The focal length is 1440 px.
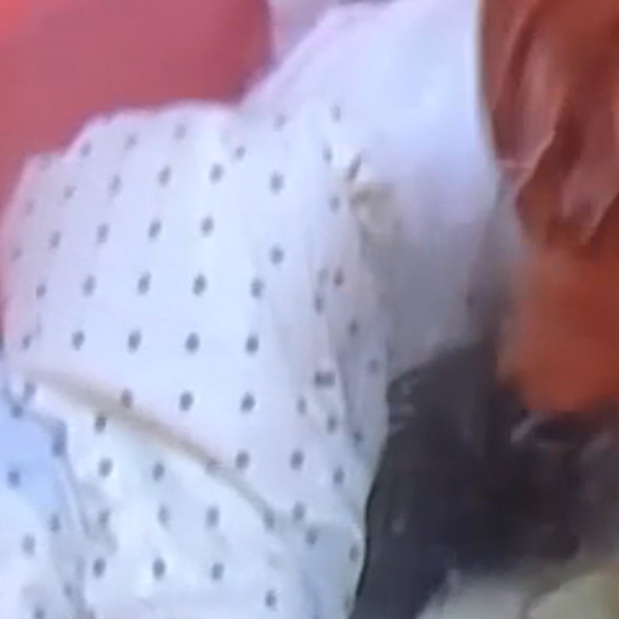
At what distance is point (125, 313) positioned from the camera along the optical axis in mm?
535

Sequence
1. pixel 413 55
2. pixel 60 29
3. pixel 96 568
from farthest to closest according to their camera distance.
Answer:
1. pixel 60 29
2. pixel 413 55
3. pixel 96 568

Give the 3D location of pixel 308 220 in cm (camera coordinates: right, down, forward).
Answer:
(0.0, -3.3, 55.7)

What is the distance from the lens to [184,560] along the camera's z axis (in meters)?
0.517

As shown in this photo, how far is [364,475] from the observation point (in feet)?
1.790

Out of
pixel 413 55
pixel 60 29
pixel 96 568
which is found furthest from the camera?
pixel 60 29

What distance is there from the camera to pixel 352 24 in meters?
0.637

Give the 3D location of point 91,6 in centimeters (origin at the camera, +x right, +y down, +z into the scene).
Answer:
(-9.8, -13.7, 68.9)

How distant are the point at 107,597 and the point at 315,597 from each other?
0.241 ft

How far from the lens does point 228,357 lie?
52.9cm

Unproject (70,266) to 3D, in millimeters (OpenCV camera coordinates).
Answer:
(-88, -15, 554)

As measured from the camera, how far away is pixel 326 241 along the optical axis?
1.831 feet

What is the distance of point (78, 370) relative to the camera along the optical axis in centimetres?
53.3

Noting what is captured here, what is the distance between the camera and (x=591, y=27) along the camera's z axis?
0.356 meters

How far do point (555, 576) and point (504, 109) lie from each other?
0.599 feet

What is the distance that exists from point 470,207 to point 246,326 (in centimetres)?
12.2

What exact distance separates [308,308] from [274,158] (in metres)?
0.059

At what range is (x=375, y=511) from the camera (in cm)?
52.3

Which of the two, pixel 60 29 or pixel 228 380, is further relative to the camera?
pixel 60 29

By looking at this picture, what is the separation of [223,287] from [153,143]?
66 millimetres

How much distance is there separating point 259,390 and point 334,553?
0.065m
